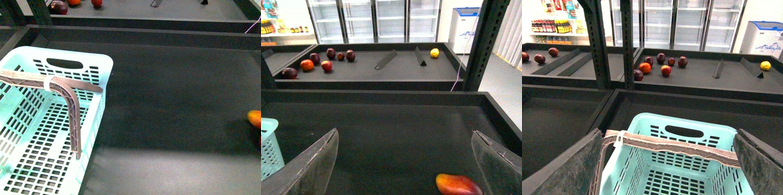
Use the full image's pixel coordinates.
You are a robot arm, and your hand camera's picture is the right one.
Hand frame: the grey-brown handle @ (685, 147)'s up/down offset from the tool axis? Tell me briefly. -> Go 11.2 centimetres down.
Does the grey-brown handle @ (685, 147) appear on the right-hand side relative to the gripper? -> yes
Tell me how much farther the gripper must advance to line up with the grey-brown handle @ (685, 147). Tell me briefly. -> Approx. 9.4 centimetres.
